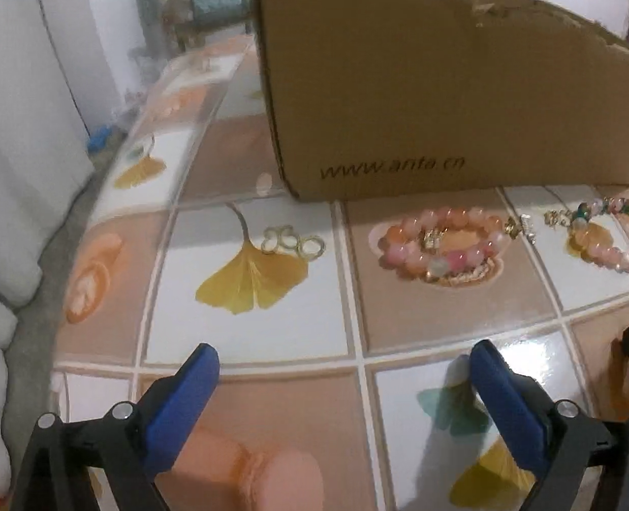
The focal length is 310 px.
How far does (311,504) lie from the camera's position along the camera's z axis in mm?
83

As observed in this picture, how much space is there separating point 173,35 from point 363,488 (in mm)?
1801

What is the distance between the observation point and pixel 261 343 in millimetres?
122

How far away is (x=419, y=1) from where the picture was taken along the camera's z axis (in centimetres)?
7.8

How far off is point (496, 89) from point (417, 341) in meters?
0.116

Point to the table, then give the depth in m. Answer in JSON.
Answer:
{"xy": [251, 344], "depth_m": 0.122}

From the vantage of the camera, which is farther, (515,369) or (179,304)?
(179,304)

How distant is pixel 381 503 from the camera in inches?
3.17

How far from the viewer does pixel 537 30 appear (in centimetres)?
7.8

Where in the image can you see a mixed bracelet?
(611, 232)

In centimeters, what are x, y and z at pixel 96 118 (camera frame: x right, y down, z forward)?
(-112.5, -69.2, 118.9)

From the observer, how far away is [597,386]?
0.087 m

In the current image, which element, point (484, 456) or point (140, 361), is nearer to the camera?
point (484, 456)

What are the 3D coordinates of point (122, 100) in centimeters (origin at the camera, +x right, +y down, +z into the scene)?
(-95.2, -74.4, 116.9)

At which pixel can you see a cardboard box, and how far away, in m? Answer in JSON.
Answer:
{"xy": [444, 90], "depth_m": 0.110}

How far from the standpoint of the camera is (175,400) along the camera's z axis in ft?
0.257

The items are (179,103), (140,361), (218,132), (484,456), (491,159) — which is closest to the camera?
(484,456)

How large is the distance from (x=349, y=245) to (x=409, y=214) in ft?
0.124

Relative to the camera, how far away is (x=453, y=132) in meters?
0.130

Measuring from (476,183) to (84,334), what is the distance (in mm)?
233
